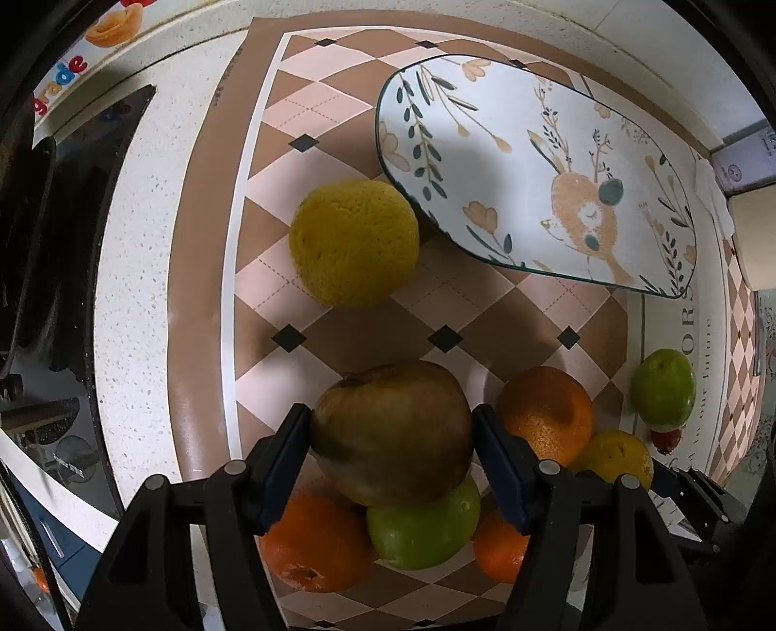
Q: Planning a pinch grasp: is the yellow lemon at (354, 243) narrower than the 3.3 cm finger gap?
A: No
Q: Which has the larger distance to the camera, the oval deer-print plate at (533, 165) or the green apple at (424, 529)? Answer in a sentence.
A: I think the oval deer-print plate.
Q: Find the distance between the brown pear at (392, 432) and the camera. Tell me briefly.
A: Around 9.2 cm.
Q: Please tell me the depth of the yellow lemon at (354, 243) as seen from the camera. Answer in a sentence.
A: It's about 10.4 cm away.
